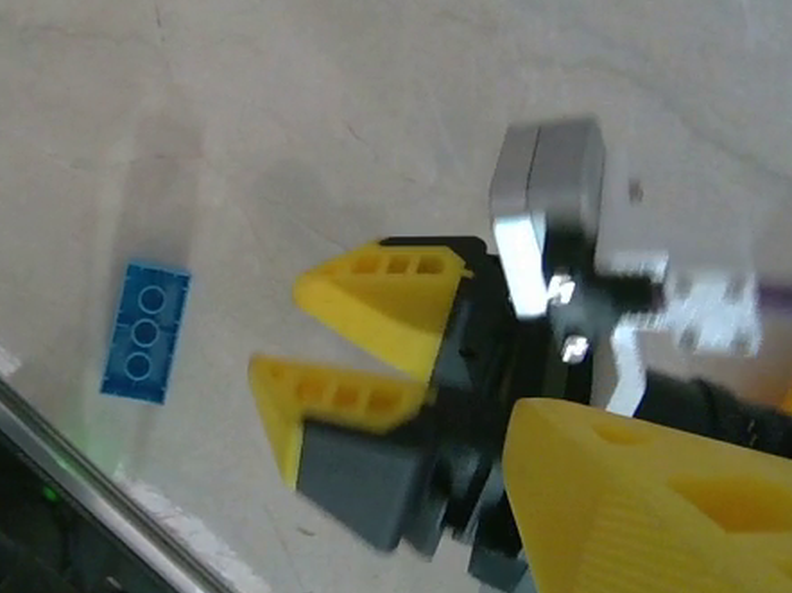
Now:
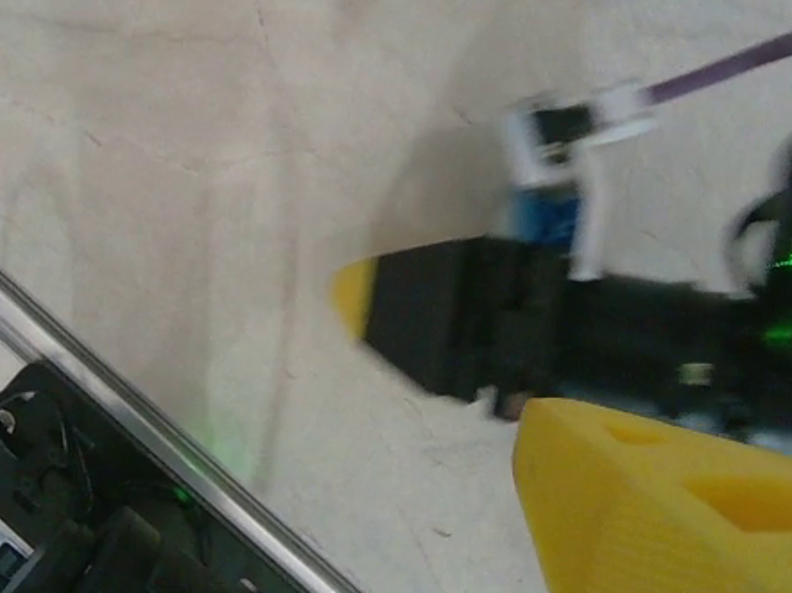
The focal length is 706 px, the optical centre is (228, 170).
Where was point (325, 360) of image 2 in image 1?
[202, 364]
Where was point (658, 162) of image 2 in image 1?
hidden
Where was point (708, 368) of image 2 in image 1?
moved
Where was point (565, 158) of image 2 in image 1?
moved
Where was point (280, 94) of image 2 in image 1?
[173, 96]
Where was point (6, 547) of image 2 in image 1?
out of view
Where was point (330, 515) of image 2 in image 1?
[199, 513]
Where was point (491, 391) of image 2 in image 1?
hidden
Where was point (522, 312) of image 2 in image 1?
moved
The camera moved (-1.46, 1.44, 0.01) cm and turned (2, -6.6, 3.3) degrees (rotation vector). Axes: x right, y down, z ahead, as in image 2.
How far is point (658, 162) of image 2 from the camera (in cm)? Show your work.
Same point in image 1: hidden, so can't triangulate
Depth by eye ~ 35.6 cm
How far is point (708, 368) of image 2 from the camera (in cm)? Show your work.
Same point in image 1: it moved, so can't triangulate
Depth by eye ~ 22.6 cm
